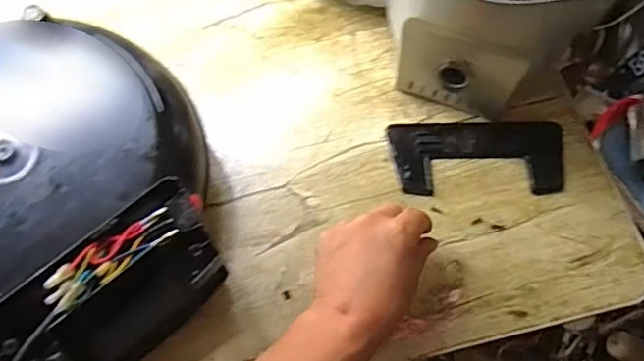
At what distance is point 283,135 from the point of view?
0.593 m

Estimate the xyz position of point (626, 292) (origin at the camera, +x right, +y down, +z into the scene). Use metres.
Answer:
(0.282, 0.104, 0.525)

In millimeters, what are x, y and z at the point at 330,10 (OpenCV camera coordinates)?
(10, -201, 669)

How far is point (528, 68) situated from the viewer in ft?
1.756

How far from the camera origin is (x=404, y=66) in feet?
1.912

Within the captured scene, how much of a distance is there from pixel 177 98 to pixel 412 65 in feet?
0.781

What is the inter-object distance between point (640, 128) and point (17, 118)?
0.587m

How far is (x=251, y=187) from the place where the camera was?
1.862 feet

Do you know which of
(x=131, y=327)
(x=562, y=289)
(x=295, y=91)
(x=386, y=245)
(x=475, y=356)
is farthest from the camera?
(x=475, y=356)

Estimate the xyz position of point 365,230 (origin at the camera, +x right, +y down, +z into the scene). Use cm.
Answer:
(3.4, 3.8, 43.7)

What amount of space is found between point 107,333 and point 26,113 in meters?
0.196

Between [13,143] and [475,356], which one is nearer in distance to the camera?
[13,143]

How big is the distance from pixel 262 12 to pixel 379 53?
150 mm

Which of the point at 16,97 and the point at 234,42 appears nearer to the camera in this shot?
the point at 16,97

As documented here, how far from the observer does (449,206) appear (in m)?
0.557

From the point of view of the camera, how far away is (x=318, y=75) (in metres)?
0.628

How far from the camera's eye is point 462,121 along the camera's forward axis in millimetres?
604

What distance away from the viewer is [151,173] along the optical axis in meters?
0.471

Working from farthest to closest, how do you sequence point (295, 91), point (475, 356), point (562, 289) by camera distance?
point (475, 356) → point (295, 91) → point (562, 289)

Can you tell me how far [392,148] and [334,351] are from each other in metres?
0.247

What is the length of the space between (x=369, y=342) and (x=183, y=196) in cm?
18.2

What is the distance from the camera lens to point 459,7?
19.88 inches

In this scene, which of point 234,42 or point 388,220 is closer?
point 388,220
